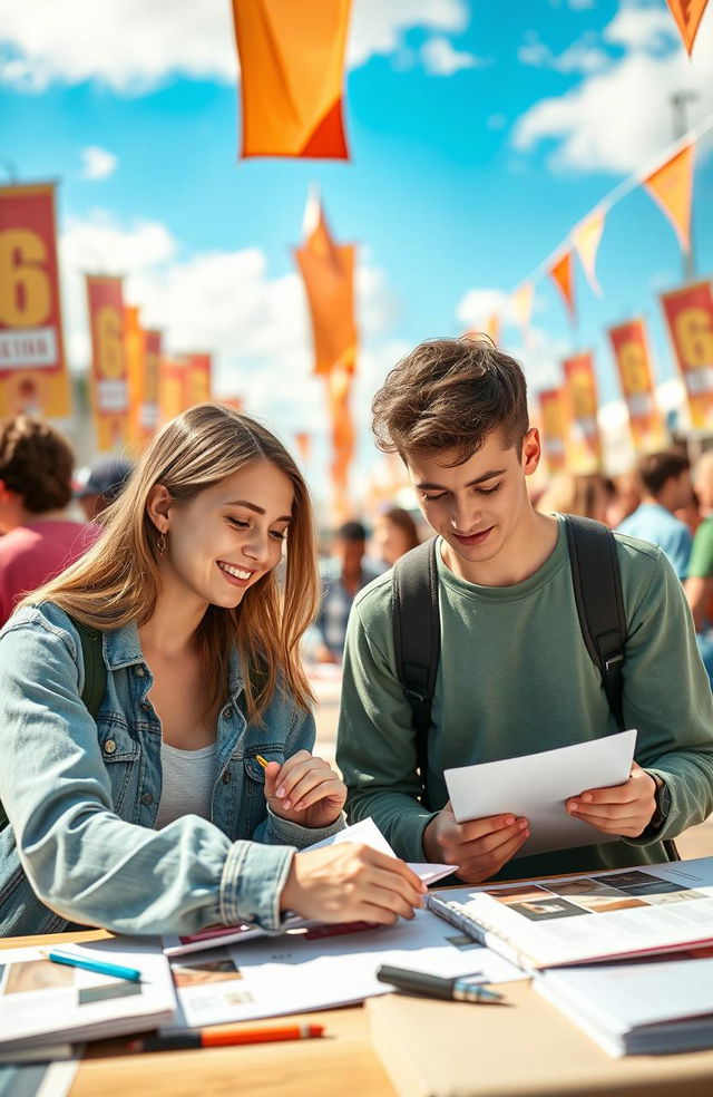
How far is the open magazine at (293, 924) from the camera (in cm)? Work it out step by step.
Opposite edges: (168, 957), (421, 863)
Physical size across the line of sight ≈ 35.4 cm
Apparent size = √((421 - 168)² + (957 - 863)²) = 270 px
Focal length ≈ 980 px
Distance = focal length · physical size / apparent size = 980 · 35.4 / 270 = 128.5 cm
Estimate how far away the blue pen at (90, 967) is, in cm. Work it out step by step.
Opposite edges: (48, 954), (141, 977)
Physical size across the line of sight ≈ 11.6 cm
Apparent size = √((141 - 48)² + (977 - 954)²) = 96 px
Distance = focal length · physical size / apparent size = 980 · 11.6 / 96 = 118.4 cm
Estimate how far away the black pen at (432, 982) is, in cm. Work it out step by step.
Opposite edges: (376, 975), (504, 1001)
Physical size across the line of sight ≈ 14.4 cm
Apparent size = √((504 - 376)² + (1001 - 975)²) = 131 px
Distance = focal length · physical size / apparent size = 980 · 14.4 / 131 = 107.7 cm
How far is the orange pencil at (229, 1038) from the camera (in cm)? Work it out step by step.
Opposite edges: (133, 1044), (325, 1029)
Physical size across the line of sight ≈ 20.0 cm
Apparent size = √((325 - 133)² + (1044 - 1029)²) = 193 px
Distance = focal length · physical size / apparent size = 980 · 20.0 / 193 = 101.6 cm
